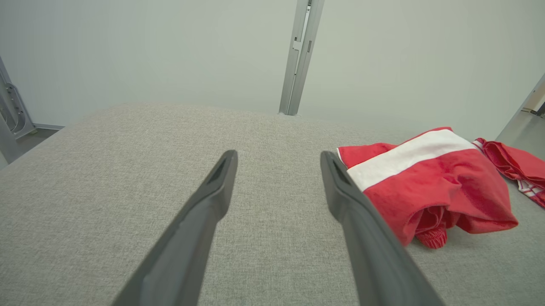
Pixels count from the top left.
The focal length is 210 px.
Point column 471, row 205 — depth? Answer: 20 centimetres
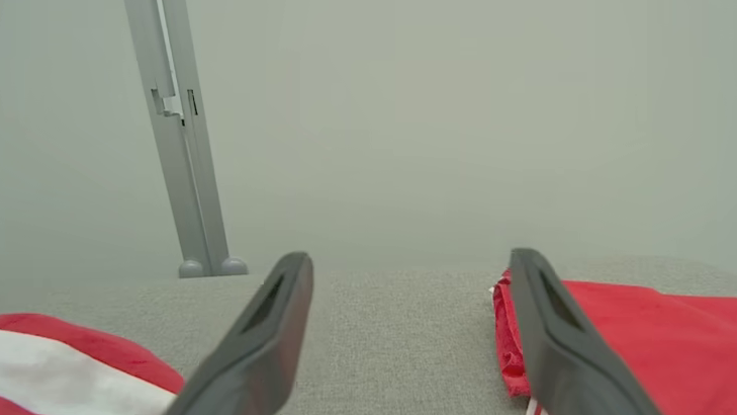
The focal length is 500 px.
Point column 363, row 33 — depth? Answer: 68 centimetres
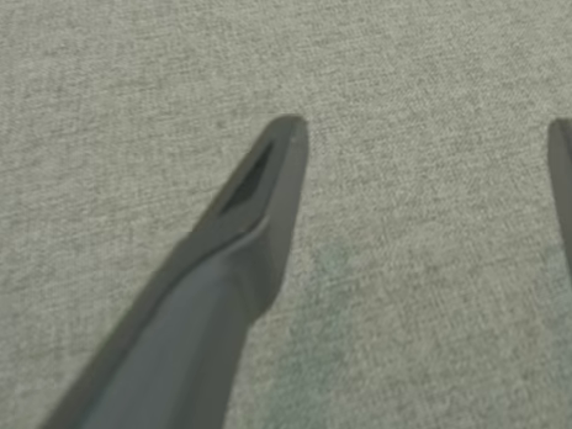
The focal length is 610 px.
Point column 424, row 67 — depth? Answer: 16 centimetres
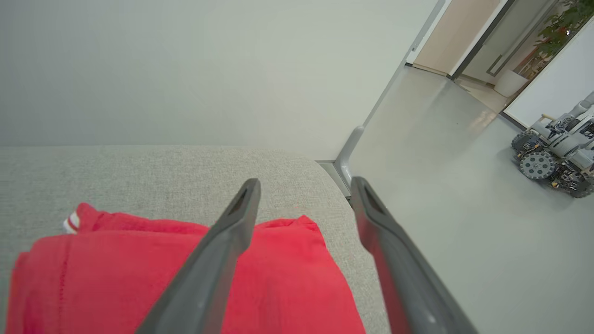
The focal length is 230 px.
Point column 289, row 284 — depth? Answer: 17 centimetres
